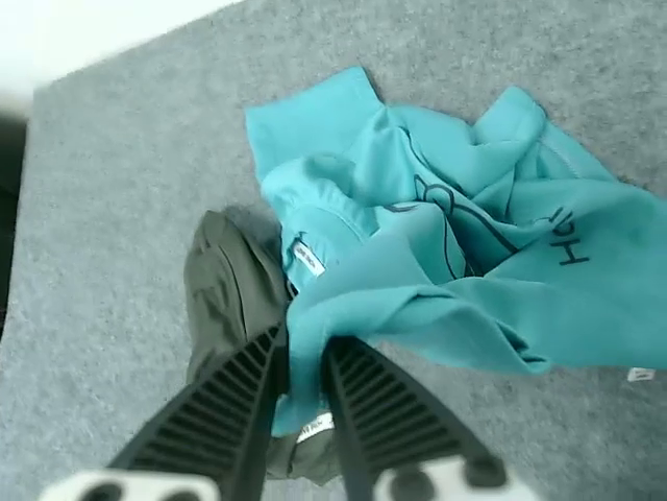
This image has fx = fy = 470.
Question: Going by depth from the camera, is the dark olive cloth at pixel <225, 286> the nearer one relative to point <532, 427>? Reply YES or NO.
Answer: NO.

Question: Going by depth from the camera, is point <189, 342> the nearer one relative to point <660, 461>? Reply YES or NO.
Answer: NO.

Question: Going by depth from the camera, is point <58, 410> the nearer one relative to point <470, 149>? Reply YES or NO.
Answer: NO.

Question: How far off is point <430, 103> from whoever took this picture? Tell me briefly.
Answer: Point <430, 103> sits about 14.5 inches away.

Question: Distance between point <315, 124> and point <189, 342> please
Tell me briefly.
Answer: About 8.3 inches, straight-line.

